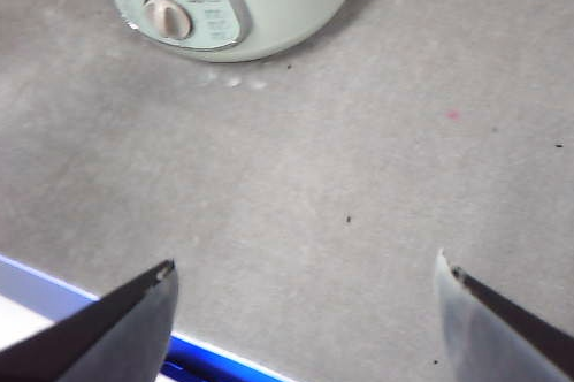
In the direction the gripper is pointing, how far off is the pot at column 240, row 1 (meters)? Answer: 0.320
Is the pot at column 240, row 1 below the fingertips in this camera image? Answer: no
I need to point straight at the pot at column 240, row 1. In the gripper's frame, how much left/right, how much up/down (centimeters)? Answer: 5.8 to the left and 5.0 up
